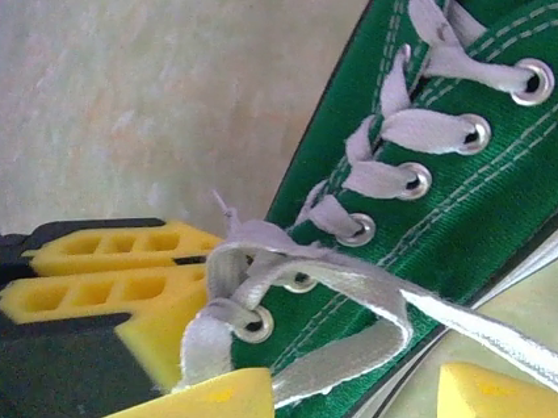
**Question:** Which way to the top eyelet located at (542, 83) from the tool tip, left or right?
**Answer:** Should be right.

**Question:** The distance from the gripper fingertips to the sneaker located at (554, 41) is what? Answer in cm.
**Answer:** approx 7.7 cm

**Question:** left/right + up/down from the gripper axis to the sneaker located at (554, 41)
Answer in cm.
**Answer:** To center the sneaker located at (554, 41) on the tool axis, the gripper moves 3.9 cm to the right and 5.7 cm up.

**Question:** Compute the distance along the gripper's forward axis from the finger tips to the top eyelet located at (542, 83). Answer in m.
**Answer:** About 0.033 m along the axis.

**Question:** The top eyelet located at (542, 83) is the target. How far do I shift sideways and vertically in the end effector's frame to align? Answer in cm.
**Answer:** You'd move 3.8 cm to the right and 4.9 cm up.

